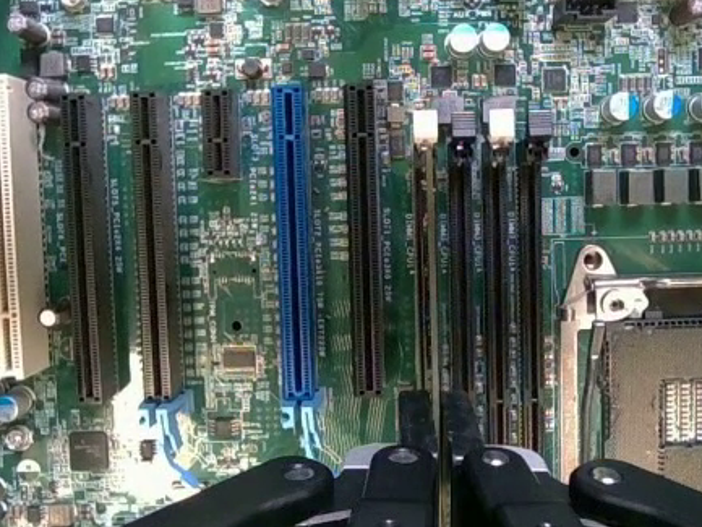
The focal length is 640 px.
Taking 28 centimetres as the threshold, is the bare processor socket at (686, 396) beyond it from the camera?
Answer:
no
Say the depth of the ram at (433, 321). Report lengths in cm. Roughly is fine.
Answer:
19 centimetres
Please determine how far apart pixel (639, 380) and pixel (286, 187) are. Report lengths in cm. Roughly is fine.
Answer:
12 centimetres
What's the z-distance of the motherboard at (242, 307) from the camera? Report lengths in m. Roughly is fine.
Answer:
0.20 metres
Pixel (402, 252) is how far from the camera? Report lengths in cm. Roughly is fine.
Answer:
19 centimetres
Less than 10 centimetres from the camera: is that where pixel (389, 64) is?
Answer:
no
